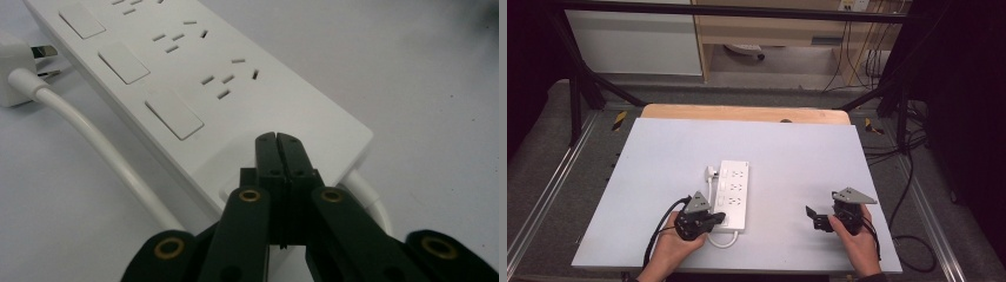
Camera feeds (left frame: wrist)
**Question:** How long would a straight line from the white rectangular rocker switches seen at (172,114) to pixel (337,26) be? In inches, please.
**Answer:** 6.7 inches

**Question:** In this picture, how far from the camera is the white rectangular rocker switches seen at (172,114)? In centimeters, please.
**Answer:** 12.1 centimeters

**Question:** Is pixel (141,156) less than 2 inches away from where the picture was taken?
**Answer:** nope

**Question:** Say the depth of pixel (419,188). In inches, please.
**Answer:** 5.7 inches

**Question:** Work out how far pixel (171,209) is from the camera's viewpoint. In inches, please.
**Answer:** 4.9 inches

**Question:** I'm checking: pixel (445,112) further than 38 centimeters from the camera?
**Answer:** nope

